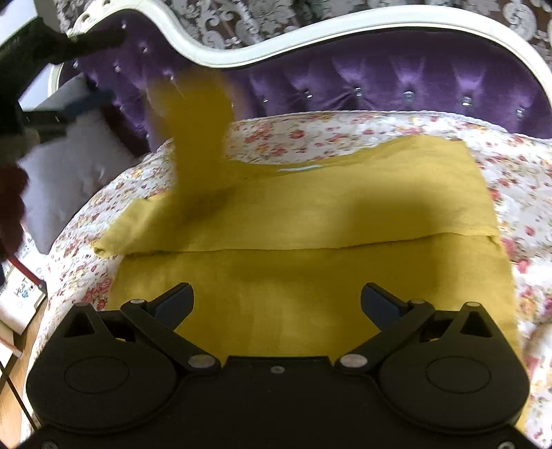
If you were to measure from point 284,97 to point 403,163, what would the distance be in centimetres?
29.8

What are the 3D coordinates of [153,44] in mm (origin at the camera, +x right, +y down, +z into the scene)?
(-332, -484, 495)

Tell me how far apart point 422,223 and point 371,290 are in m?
0.13

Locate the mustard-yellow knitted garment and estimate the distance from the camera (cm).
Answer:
[311,221], 25.2 cm

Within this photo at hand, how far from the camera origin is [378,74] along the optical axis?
1.107ft

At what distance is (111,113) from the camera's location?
0.59 metres

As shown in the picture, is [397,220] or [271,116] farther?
[271,116]

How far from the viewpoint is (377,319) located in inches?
4.19

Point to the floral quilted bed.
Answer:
(511, 162)

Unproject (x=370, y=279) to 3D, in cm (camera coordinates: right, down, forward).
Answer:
(7.2, 4.2, 19.0)

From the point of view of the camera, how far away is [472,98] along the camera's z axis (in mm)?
274

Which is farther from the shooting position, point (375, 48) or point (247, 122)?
point (247, 122)

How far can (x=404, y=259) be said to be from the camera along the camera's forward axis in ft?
0.63

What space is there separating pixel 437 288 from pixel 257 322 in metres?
0.14

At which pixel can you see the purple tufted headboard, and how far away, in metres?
(380, 79), 0.342 metres

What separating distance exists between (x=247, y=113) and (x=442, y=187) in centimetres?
44.1

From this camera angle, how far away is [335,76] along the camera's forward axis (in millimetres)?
380

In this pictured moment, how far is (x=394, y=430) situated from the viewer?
3.3 cm

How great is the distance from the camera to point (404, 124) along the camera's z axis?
1.064 ft

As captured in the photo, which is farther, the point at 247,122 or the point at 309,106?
the point at 247,122
